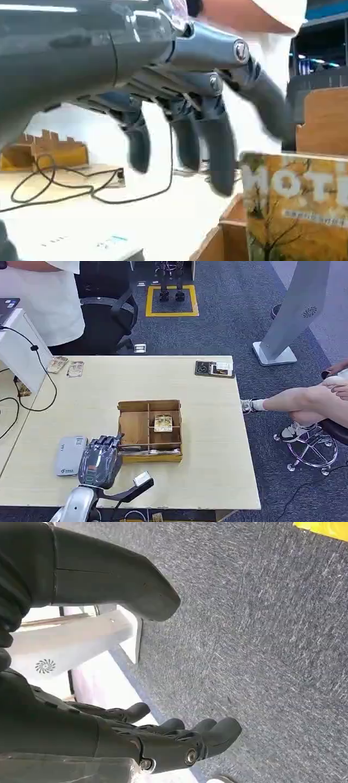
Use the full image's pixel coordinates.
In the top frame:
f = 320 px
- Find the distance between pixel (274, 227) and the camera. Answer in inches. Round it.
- approximately 4 in
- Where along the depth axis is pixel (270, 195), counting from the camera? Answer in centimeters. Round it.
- approximately 10 cm
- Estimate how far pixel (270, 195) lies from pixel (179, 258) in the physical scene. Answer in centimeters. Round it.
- approximately 20 cm
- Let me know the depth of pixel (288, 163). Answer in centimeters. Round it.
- approximately 10 cm
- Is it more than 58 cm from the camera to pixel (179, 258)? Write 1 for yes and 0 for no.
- 0
